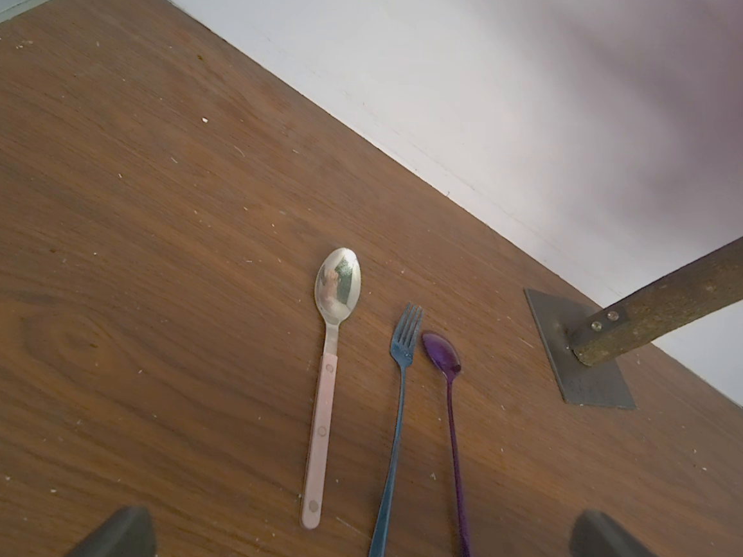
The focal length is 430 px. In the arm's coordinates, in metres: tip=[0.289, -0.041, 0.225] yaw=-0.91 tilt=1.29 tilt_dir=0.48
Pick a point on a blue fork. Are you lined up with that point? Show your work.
Blue fork: at (398, 435)
Going straight down, the gripper lands: below the picture
Error right in the picture: about 0.157 m
Error up in the picture: about 0.131 m
Picture right, in the arm's axes = (cos(yaw), sin(yaw)) = (cos(-0.91), sin(-0.91)) = (0.614, -0.790)
Picture up, in the arm's axes = (-sin(yaw), cos(yaw)) = (0.790, 0.614)
Move = error right * picture right + error up * picture up = 0.157 * (0.614, -0.790) + 0.131 * (0.790, 0.614) = (0.200, -0.044) m
New position = tip + move = (0.289, -0.041) + (0.200, -0.044) = (0.489, -0.085) m
Length of the move = sqrt(0.200^2 + (-0.044)^2) = 0.205 m
Lined up (within 0.02 m)? 0.205 >= 0.02, so no
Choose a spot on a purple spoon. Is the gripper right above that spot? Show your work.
Purple spoon: at (448, 389)
Going straight down, the gripper lands: below the picture
Error right in the picture: about 0.215 m
Error up in the picture: about 0.184 m
Picture right, in the arm's axes = (cos(yaw), sin(yaw)) = (cos(-0.91), sin(-0.91)) = (0.614, -0.790)
Picture up, in the arm's axes = (-sin(yaw), cos(yaw)) = (0.790, 0.614)
Move = error right * picture right + error up * picture up = 0.215 * (0.614, -0.790) + 0.184 * (0.790, 0.614) = (0.277, -0.057) m
New position = tip + move = (0.289, -0.041) + (0.277, -0.057) = (0.566, -0.098) m
Length of the move = sqrt(0.277^2 + (-0.057)^2) = 0.283 m
Lined up (within 0.02 m)? 0.283 >= 0.02, so no
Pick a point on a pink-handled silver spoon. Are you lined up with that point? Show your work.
Pink-handled silver spoon: at (335, 322)
Going straight down, the gripper lands: below the picture
Error right in the picture: about 0.089 m
Error up in the picture: about 0.204 m
Picture right, in the arm's axes = (cos(yaw), sin(yaw)) = (cos(-0.91), sin(-0.91)) = (0.614, -0.790)
Picture up, in the arm's axes = (-sin(yaw), cos(yaw)) = (0.790, 0.614)
Move = error right * picture right + error up * picture up = 0.089 * (0.614, -0.790) + 0.204 * (0.790, 0.614) = (0.216, 0.055) m
New position = tip + move = (0.289, -0.041) + (0.216, 0.055) = (0.505, 0.014) m
Length of the move = sqrt(0.216^2 + 0.055^2) = 0.223 m
Lined up (within 0.02 m)? 0.223 >= 0.02, so no
